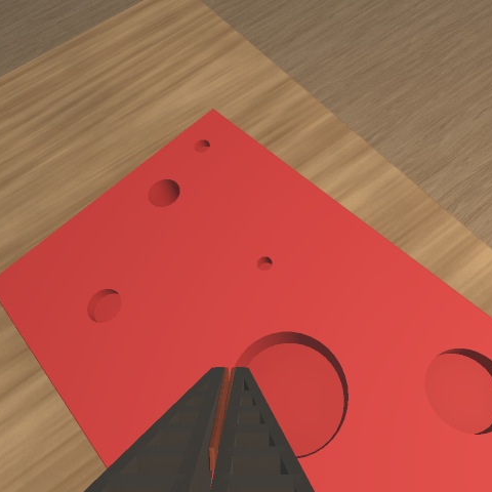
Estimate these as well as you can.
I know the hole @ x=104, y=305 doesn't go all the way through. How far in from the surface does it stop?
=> 0.6 cm
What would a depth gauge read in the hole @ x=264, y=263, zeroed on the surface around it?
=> 0.7 cm
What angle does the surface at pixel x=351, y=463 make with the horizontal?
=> 0°
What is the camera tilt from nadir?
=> 27°
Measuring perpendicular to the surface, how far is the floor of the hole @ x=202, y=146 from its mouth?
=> 0.5 cm
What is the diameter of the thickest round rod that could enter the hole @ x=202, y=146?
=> 0.8 cm
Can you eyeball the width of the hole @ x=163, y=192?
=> 1.6 cm
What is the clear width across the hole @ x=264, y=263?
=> 0.6 cm
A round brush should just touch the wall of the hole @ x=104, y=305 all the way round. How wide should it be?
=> 1.5 cm
